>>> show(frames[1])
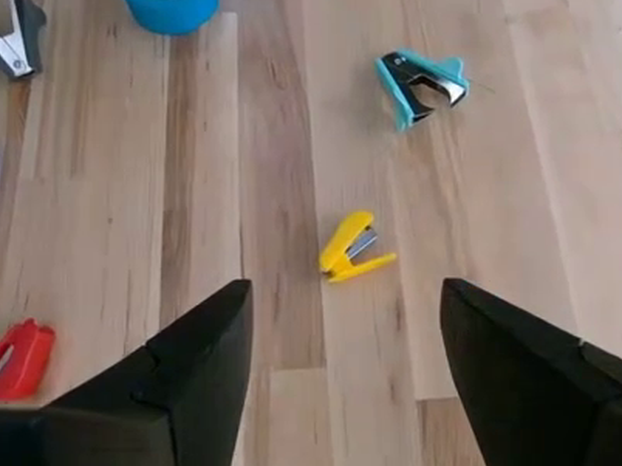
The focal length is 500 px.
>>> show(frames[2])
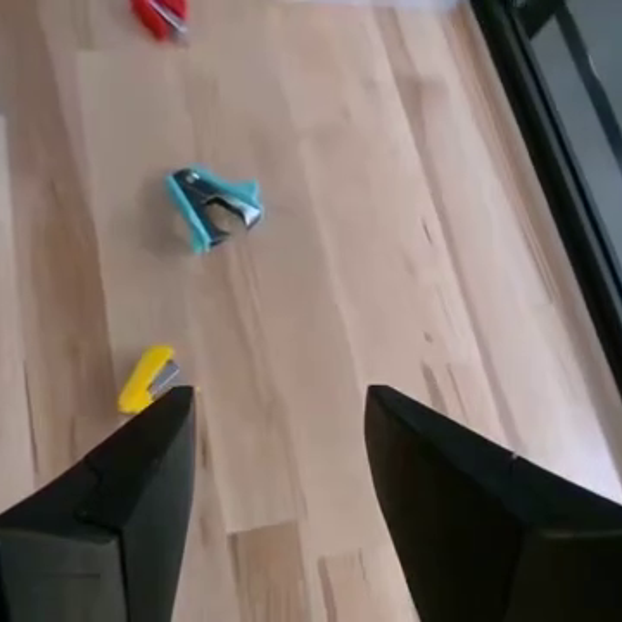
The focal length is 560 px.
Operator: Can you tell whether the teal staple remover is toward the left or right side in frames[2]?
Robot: left
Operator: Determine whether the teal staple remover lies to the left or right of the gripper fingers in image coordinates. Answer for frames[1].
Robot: right
